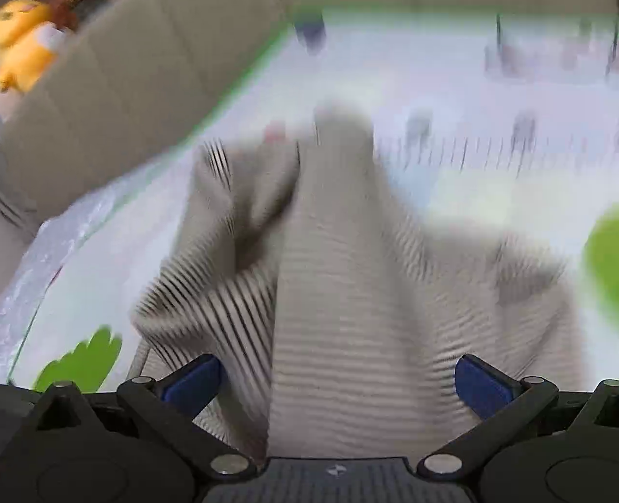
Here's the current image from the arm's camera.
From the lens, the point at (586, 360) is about 124mm away.
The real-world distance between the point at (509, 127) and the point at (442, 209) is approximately 124mm.
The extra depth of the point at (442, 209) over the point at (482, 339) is 96mm.
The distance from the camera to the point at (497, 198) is 223mm.
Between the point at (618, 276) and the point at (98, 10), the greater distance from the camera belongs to the point at (98, 10).
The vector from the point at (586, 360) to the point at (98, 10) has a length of 846mm.
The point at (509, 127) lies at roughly 273mm from the camera.
